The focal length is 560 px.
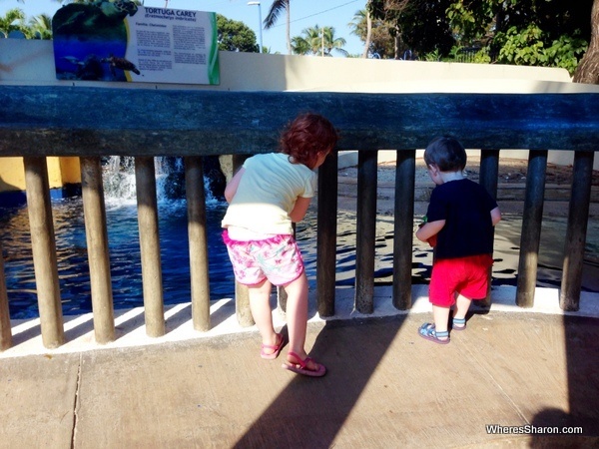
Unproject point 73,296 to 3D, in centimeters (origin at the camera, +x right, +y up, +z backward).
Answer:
(-195, -63, -484)

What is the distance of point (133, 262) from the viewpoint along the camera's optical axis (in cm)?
598

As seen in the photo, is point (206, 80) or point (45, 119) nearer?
point (45, 119)

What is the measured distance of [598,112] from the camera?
280cm

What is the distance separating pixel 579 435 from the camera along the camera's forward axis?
1935 millimetres

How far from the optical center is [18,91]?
228 centimetres

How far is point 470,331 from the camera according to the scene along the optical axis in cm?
278

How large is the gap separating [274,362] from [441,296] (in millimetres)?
873

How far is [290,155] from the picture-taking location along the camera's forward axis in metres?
2.29

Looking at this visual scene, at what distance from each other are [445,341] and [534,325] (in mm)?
531

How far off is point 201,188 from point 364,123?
0.82m

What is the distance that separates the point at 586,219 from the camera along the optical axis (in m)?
2.94

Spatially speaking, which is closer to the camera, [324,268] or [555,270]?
[324,268]

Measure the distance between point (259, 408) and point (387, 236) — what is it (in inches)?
181

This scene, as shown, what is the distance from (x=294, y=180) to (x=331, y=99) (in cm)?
56

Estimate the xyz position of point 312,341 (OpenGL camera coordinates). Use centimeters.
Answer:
(6, -56, -266)

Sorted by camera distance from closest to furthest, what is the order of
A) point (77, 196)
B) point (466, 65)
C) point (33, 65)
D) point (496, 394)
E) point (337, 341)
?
point (496, 394)
point (337, 341)
point (77, 196)
point (33, 65)
point (466, 65)

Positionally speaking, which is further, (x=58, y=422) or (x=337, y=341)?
(x=337, y=341)

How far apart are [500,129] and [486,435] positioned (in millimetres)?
1476

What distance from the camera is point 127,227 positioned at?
320 inches

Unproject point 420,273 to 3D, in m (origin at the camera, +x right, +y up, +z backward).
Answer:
(1.09, -0.45, -5.05)

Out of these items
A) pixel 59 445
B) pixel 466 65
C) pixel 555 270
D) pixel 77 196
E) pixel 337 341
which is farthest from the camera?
pixel 466 65

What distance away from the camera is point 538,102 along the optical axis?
9.28ft
